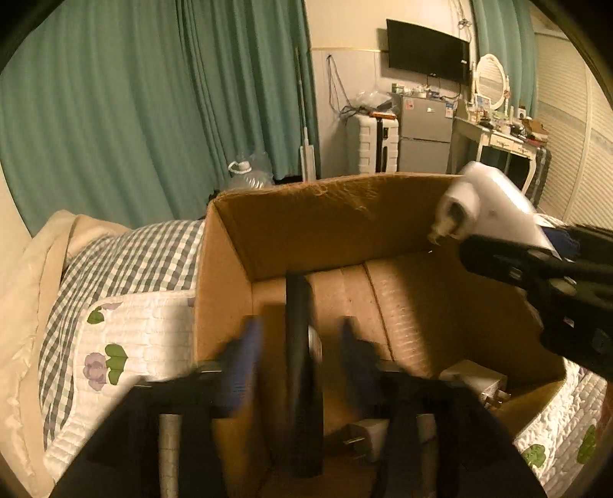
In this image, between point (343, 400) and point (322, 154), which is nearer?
point (343, 400)

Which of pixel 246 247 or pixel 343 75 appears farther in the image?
pixel 343 75

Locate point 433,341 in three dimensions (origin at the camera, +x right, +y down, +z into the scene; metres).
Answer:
(0.126, 0.074, 0.184)

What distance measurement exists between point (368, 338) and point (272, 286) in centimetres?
10.2

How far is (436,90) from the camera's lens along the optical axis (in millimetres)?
1231

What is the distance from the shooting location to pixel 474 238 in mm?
88

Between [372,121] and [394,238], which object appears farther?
[372,121]

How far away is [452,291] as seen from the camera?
8.19 inches

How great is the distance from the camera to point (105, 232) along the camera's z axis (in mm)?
408

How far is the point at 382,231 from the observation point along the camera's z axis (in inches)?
7.76

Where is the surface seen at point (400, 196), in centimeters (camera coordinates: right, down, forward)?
(8.0, -5.1, 16.6)

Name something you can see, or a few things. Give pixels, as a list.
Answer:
- long black bar [300,364]

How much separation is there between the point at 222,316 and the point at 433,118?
167.6 cm

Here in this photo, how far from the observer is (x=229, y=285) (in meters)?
0.152

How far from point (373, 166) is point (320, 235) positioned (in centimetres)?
142.9

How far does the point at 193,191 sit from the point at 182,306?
154.0cm

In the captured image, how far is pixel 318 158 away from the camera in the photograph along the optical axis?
5.932 ft

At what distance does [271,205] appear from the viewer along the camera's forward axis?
5.95 inches
